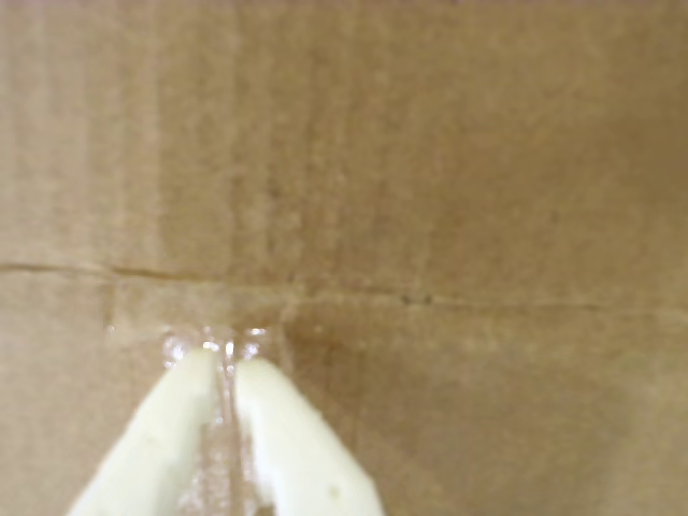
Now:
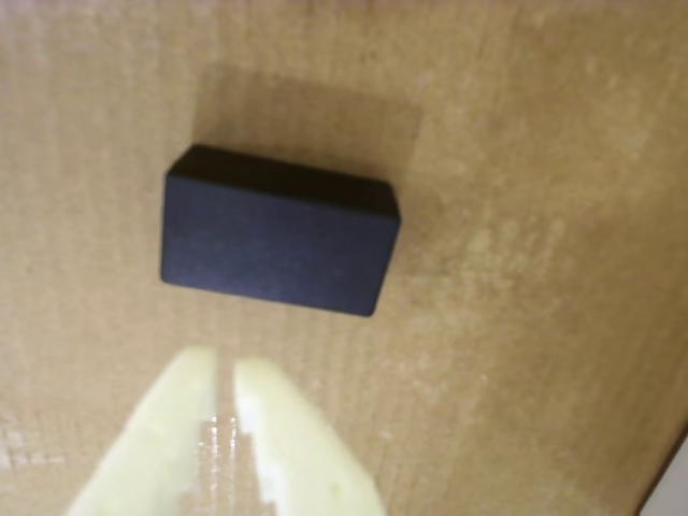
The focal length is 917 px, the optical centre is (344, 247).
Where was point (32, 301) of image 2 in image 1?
out of view
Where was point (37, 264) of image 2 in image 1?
out of view
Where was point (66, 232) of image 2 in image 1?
out of view
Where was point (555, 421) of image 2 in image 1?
out of view
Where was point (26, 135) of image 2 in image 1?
out of view
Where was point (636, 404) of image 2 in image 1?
out of view
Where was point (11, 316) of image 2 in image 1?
out of view
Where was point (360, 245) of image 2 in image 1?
out of view
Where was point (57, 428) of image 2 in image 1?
out of view
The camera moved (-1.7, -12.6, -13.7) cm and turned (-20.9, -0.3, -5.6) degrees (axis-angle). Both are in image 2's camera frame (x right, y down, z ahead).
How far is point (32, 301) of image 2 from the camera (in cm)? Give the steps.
Match in image 1: out of view, so can't triangulate
Depth ≈ 16.2 cm
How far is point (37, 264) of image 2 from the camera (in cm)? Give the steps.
Match in image 1: out of view, so can't triangulate
Depth ≈ 15.7 cm
